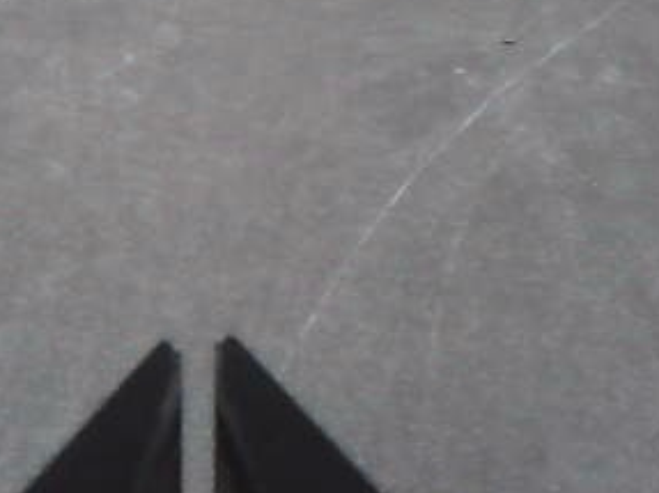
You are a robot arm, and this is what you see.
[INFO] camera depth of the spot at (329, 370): 0.292 m
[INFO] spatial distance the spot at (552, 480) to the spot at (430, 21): 0.248 m
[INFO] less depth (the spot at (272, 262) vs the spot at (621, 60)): the spot at (272, 262)
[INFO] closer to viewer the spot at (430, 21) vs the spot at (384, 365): the spot at (384, 365)
